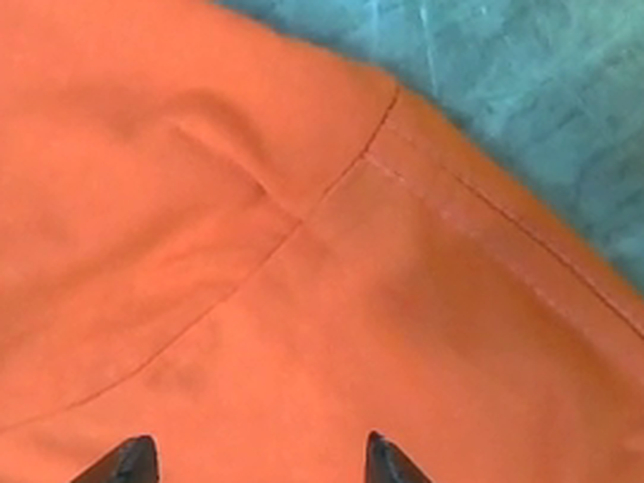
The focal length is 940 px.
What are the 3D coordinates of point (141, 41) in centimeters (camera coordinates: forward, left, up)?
(21.0, 4.0, 4.4)

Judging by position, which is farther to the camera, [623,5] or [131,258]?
[131,258]

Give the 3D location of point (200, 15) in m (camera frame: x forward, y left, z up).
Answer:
(0.207, 0.026, 0.048)

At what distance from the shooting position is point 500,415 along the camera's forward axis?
8.32 inches

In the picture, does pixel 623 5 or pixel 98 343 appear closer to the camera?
pixel 623 5

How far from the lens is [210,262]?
0.707 ft

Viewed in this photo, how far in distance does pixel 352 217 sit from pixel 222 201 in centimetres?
3.0

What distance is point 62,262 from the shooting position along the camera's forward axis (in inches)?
8.68

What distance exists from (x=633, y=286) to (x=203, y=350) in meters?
0.098

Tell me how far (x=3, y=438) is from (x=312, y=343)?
0.274 ft

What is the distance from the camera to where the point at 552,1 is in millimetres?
199

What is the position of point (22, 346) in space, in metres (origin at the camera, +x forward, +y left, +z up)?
(0.225, 0.073, -0.026)

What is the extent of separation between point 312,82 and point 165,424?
3.46 inches

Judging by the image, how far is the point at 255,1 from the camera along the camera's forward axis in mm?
207

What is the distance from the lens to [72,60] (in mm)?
213

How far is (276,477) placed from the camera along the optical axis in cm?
22.1

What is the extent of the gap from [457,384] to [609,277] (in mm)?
40

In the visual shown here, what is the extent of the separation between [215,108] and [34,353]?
7.5cm

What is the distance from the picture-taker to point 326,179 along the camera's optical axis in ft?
0.675

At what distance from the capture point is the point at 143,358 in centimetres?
22.1
